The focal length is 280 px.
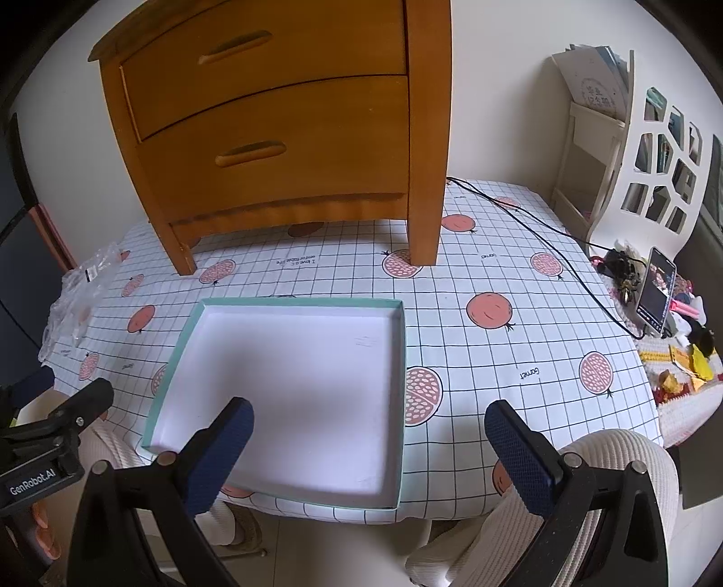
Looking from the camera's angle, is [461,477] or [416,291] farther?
[416,291]

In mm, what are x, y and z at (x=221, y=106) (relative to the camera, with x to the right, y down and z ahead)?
(-167, -244, 219)

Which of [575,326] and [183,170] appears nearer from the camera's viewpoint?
[183,170]

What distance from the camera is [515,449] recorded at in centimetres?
8.2

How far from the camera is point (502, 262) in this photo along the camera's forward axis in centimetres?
43.3

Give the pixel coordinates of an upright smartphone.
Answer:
[656,291]

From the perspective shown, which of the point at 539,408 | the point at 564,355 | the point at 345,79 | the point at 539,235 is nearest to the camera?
the point at 345,79

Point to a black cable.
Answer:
[542,225]

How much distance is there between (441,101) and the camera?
23.9cm

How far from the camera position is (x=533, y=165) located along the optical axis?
0.602 metres

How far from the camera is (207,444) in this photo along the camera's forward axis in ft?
0.243

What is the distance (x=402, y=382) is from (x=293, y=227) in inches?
15.64

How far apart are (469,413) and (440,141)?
31.6 cm

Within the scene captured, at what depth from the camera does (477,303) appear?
37.5 cm

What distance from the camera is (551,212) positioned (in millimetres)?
560

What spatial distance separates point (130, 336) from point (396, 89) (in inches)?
21.96

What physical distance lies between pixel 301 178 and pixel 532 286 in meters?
0.383

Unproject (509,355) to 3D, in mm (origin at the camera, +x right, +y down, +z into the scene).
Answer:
(182, 49, 316)

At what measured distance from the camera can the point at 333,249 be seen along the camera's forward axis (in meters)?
0.473
